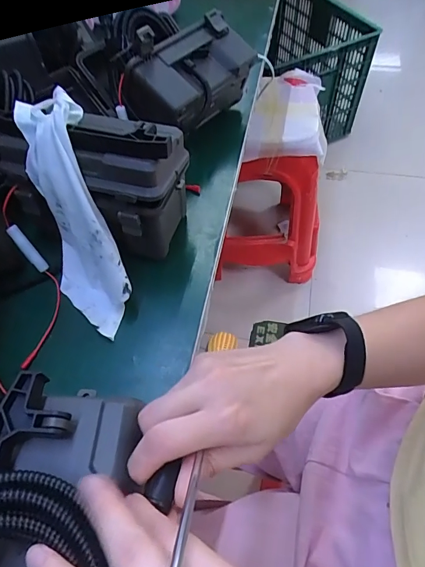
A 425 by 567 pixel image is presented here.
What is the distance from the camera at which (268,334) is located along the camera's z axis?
1.168m

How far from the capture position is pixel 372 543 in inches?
14.76

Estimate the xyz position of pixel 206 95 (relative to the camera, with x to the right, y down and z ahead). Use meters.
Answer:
(-0.007, -0.238, 0.499)

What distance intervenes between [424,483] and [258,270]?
90.5 cm

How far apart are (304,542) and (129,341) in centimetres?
28.4

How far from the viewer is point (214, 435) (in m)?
0.226

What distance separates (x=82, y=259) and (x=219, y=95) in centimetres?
31.9

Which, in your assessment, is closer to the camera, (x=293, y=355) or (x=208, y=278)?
(x=293, y=355)

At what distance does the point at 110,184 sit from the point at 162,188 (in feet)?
0.160

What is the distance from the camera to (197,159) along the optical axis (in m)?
0.559

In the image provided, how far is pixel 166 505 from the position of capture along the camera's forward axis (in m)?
0.217

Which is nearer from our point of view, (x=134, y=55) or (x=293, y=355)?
(x=293, y=355)

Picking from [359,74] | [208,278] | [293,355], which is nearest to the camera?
[293,355]

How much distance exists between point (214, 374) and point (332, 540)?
11.97 inches

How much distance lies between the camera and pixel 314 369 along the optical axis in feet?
0.917

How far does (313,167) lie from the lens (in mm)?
911

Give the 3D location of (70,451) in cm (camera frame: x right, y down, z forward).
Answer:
(-8.6, 10.2, 24.0)

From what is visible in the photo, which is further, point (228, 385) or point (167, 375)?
point (167, 375)

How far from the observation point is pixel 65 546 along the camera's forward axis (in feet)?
0.630

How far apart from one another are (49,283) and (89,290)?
0.045m

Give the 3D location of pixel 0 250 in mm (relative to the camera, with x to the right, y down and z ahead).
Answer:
(-220, -35, 410)

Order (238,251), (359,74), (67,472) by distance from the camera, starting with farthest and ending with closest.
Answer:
(359,74) > (238,251) > (67,472)

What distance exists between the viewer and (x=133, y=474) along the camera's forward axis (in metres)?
0.226
